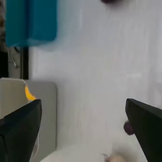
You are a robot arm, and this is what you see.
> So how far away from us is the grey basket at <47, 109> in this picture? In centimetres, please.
~31.4 cm
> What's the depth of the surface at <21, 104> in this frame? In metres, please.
~0.399 m
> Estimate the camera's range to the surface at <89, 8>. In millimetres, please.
~282 mm
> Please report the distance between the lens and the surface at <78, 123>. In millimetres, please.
~303 mm
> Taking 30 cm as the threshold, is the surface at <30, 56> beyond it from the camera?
yes
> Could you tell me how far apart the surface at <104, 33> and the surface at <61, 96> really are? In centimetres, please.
~16.4 cm
